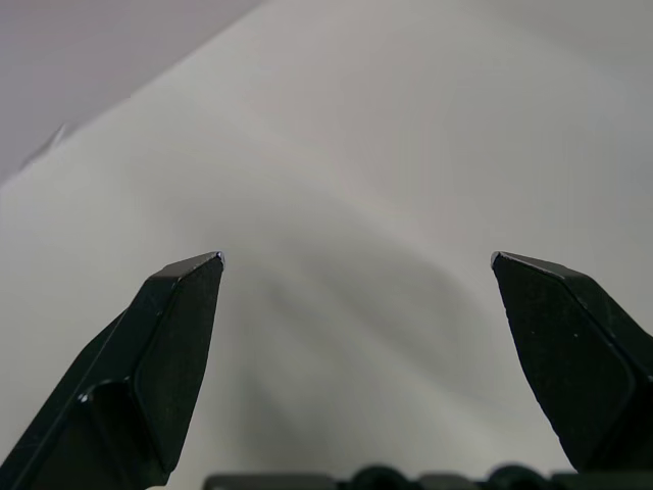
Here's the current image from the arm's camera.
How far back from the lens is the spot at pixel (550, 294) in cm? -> 7.7 centimeters
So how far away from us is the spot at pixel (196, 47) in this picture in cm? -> 28.6 centimeters
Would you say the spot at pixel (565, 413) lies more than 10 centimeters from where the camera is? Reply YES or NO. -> NO
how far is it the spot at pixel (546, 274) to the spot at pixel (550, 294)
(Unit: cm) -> 0.4 centimeters
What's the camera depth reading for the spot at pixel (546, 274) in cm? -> 7.9 centimeters
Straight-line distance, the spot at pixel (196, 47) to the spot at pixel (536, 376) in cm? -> 29.8 centimeters
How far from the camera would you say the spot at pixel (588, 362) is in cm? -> 6.7 centimeters
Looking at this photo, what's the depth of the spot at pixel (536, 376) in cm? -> 8.2 centimeters
